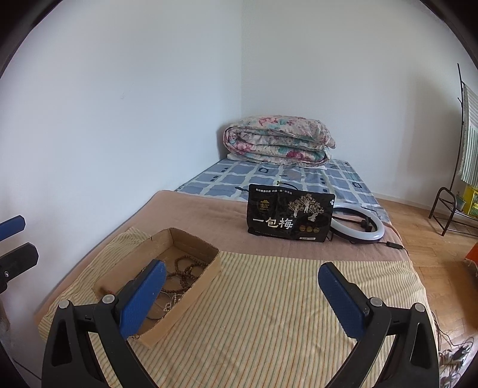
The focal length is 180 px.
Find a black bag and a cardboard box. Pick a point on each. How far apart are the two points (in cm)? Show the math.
Black bag: pixel (287, 213), depth ≈ 48.8 cm
Cardboard box: pixel (170, 244), depth ≈ 45.9 cm
Gap in the image plane ≈ 32.6 cm
Depth gap = 48.8 - 45.9 = 2.9 cm
Total distance = √(gap in the image plane² + depth gap²) = √(32.6² + 2.9²) = 32.7 cm
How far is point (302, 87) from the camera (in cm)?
128.3
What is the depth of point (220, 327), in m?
0.283
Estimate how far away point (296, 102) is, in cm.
136.8
